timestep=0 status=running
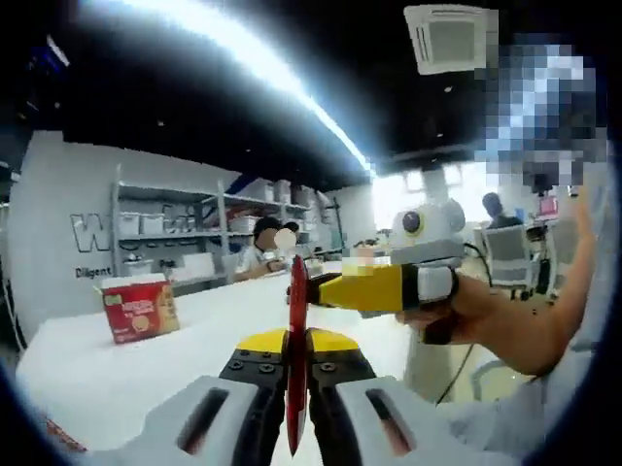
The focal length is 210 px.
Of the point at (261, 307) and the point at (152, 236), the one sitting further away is the point at (152, 236).
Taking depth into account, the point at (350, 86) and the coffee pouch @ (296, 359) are 105.1 inches apart.
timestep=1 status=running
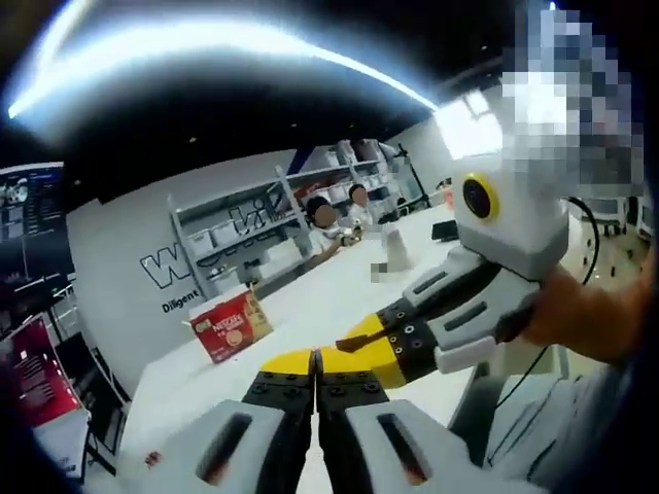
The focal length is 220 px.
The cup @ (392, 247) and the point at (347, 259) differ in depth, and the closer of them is the cup @ (392, 247).
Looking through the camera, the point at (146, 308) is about 76.4 inches away.
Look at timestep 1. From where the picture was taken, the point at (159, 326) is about 78.7 inches away.
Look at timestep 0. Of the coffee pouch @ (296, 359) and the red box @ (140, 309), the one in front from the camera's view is the coffee pouch.
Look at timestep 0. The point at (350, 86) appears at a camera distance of 76.4 inches.
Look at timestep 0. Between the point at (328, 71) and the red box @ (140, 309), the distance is 96.2 inches.
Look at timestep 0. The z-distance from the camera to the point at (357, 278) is 4.1 inches.
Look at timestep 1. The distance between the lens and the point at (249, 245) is 117.4 inches.
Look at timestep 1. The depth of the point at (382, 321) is 5.0 inches.
